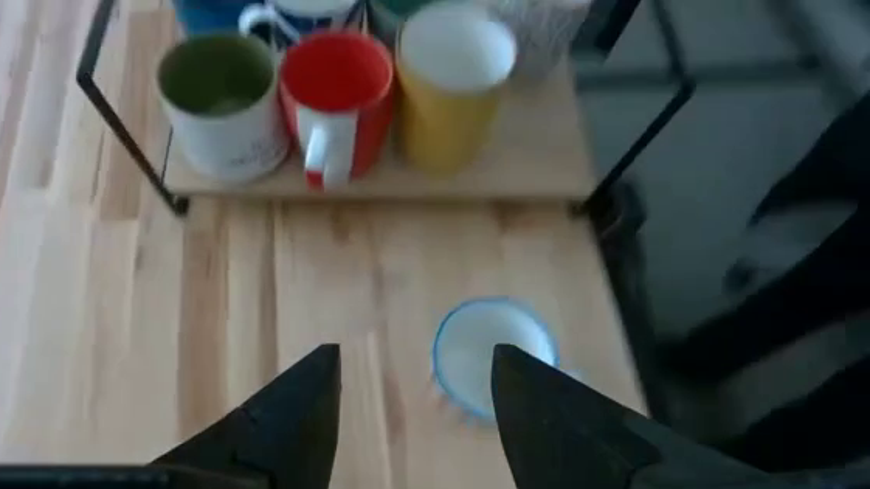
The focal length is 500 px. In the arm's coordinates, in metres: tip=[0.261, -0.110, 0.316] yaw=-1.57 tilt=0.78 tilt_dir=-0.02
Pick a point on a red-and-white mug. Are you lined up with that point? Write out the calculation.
Red-and-white mug: pixel (337, 69)
Going straight down, the gripper lands at: (383, 472)
Gap right in the picture ~ -0.040 m
Gap up in the picture ~ 0.295 m
Picture right, in the arm's axes = (cos(yaw), sin(yaw)) = (cos(-1.57), sin(-1.57)) = (0.001, -1.000)
Picture up, in the arm's axes = (-sin(yaw), cos(yaw)) = (1.000, 0.001)
Move = gap right * picture right + gap up * picture up = -0.040 * (0.001, -1.000) + 0.295 * (1.000, 0.001) = (0.295, 0.040) m
Target = tip + move = (0.261, -0.110) + (0.295, 0.040) = (0.556, -0.070) m
Distance to move = sqrt(0.295**2 + 0.040**2) = 0.298 m
Lined up (within 0.02 m)? 0.298 >= 0.02, so no
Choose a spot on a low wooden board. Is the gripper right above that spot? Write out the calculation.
Low wooden board: pixel (531, 166)
Going straight down, the gripper lands at: (383, 472)
Gap right in the picture ~ 0.141 m
Gap up in the picture ~ 0.271 m
Picture right, in the arm's axes = (cos(yaw), sin(yaw)) = (cos(-1.57), sin(-1.57)) = (0.001, -1.000)
Picture up, in the arm's axes = (-sin(yaw), cos(yaw)) = (1.000, 0.001)
Move = gap right * picture right + gap up * picture up = 0.141 * (0.001, -1.000) + 0.271 * (1.000, 0.001) = (0.271, -0.141) m
Target = tip + move = (0.261, -0.110) + (0.271, -0.141) = (0.532, -0.251) m
Distance to move = sqrt(0.271**2 + (-0.141)**2) = 0.305 m
Lined up (within 0.02 m)? 0.305 >= 0.02, so no
